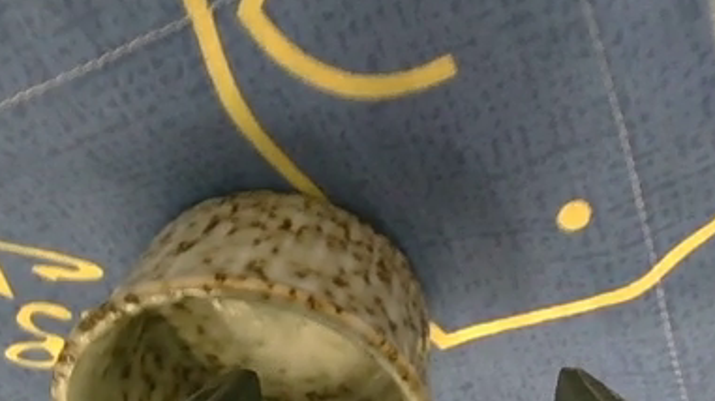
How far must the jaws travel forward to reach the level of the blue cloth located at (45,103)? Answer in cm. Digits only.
3.6
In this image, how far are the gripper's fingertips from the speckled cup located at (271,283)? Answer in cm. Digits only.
4.2
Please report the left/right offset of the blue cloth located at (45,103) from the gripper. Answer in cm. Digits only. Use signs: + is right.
-6.9
